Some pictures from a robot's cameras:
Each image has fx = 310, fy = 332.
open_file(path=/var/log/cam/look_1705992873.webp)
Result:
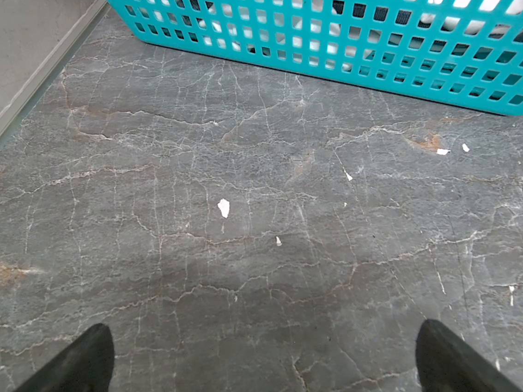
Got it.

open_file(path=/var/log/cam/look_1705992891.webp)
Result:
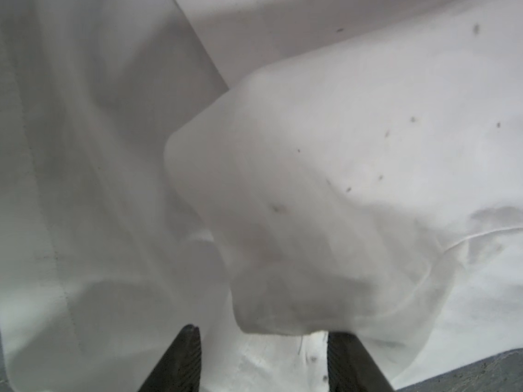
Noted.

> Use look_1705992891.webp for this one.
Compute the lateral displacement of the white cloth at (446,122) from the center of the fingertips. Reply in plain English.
That's 6.0 cm to the right.
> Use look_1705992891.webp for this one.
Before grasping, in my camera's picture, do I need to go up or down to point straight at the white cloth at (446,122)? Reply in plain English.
The answer is up.
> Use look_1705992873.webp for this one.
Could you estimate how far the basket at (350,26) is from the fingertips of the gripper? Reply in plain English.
14.8 cm from the fingertips.
